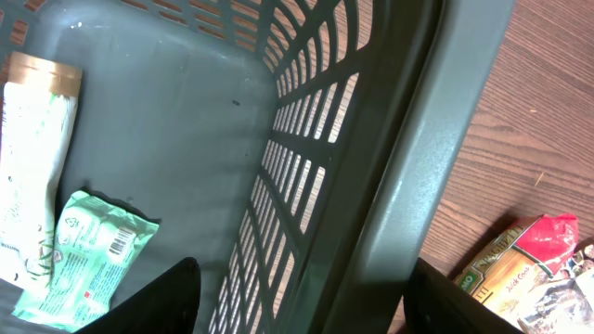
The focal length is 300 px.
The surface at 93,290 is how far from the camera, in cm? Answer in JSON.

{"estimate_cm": 28.7}

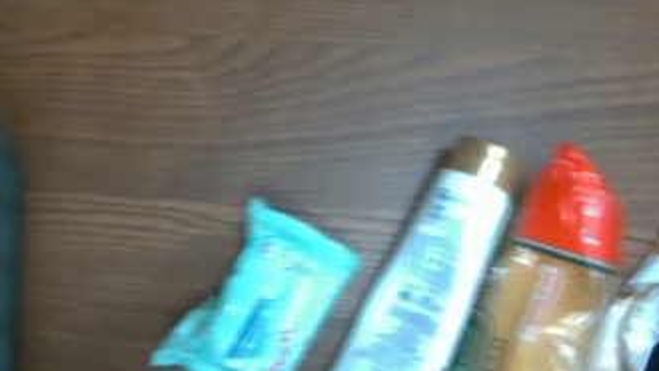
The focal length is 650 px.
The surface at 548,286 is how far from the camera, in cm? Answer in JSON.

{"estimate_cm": 39.7}

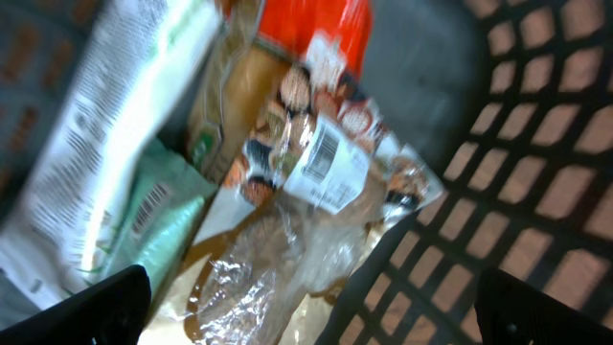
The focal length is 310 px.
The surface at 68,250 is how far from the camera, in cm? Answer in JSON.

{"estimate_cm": 16.6}

